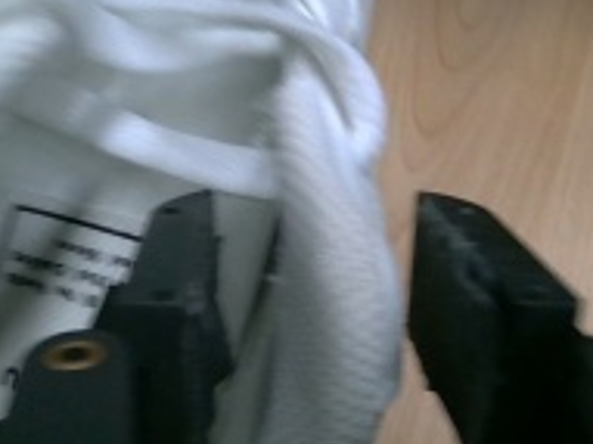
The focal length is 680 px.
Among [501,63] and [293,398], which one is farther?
[501,63]

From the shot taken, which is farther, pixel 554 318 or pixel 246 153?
pixel 246 153

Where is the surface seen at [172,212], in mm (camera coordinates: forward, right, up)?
(95, -18, 1)

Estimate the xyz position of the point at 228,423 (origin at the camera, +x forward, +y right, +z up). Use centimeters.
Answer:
(9.3, -1.0, -2.8)

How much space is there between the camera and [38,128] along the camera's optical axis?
10.1 cm

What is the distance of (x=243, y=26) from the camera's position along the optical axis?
0.352 feet

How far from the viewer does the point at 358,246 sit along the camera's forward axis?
0.295 feet

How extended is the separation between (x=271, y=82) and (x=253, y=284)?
31 millimetres

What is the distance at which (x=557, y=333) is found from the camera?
77 millimetres

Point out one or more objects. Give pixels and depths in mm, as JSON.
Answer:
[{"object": "white sneaker", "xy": [100, 100], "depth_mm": 102}]

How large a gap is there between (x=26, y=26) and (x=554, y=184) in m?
0.180

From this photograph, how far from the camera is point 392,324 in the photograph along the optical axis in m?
0.088

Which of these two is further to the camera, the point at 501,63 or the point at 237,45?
the point at 501,63

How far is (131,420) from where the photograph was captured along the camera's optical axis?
61mm

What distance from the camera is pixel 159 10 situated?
108 mm

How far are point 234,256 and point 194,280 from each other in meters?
0.026

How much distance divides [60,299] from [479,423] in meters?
0.060

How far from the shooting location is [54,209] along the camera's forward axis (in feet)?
0.327
